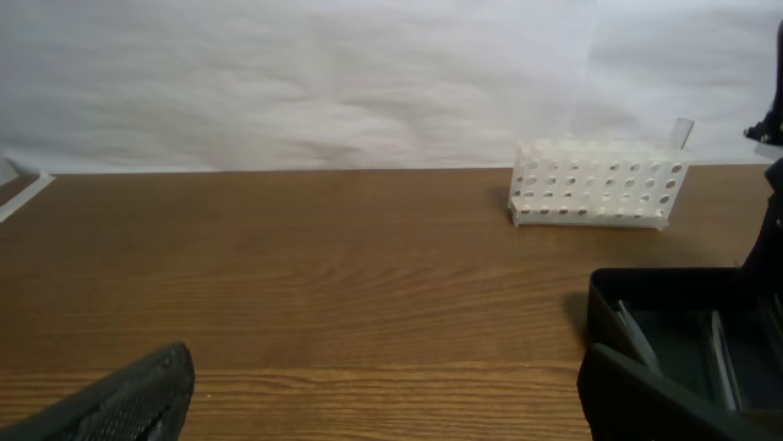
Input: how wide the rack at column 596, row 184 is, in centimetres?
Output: 9.8 cm
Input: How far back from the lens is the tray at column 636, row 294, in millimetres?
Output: 341 mm
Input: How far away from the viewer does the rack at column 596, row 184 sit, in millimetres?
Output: 451 mm
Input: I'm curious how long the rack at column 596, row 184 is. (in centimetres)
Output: 18.8 cm
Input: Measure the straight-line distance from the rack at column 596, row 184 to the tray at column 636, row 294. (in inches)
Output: 6.1 in
